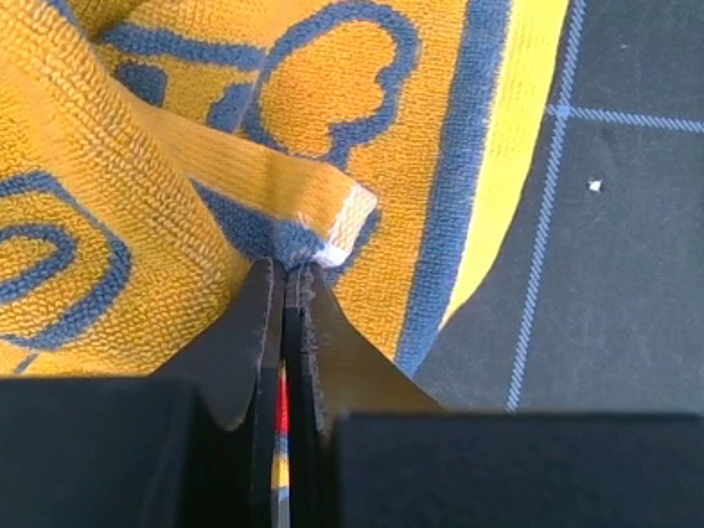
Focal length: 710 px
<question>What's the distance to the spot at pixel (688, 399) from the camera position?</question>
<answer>Looks like 22.0 centimetres.</answer>
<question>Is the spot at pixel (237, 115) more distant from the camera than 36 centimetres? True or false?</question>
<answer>False.</answer>
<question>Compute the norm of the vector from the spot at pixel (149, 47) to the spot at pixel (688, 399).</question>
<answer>Around 18.3 centimetres, point to point.</answer>
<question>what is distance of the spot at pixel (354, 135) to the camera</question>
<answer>15.5 centimetres, roughly.</answer>
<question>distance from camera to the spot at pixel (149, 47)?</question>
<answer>The spot at pixel (149, 47) sits about 14.3 centimetres away.</answer>
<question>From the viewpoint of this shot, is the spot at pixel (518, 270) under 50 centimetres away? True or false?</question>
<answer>True.</answer>
